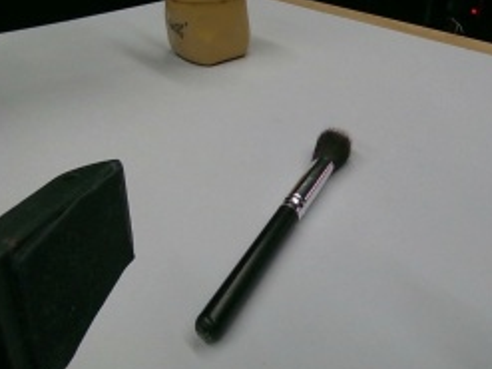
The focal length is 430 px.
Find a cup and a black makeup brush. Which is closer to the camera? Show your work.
Cup: pixel (208, 22), depth: about 38.1 cm
Black makeup brush: pixel (329, 156), depth: about 24.7 cm
Comparison: 24.7 < 38.1
Answer: black makeup brush
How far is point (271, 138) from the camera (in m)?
0.290
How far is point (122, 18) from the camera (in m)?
0.524
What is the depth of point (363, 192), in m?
0.240
